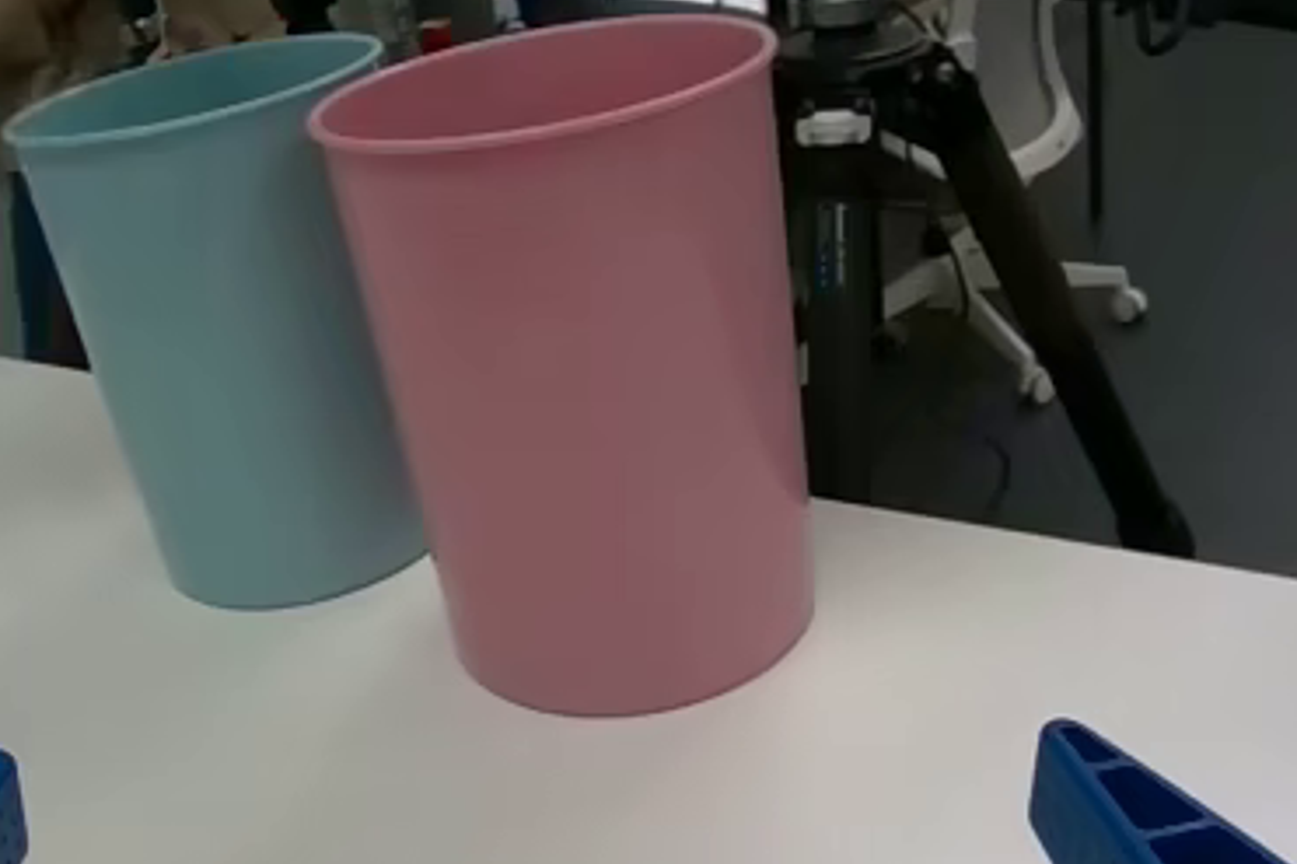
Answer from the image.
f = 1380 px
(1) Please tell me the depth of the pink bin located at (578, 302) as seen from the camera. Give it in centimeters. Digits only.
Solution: 42.1
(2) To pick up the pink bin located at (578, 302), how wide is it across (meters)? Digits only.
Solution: 0.138
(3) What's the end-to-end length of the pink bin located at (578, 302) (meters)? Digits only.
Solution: 0.263
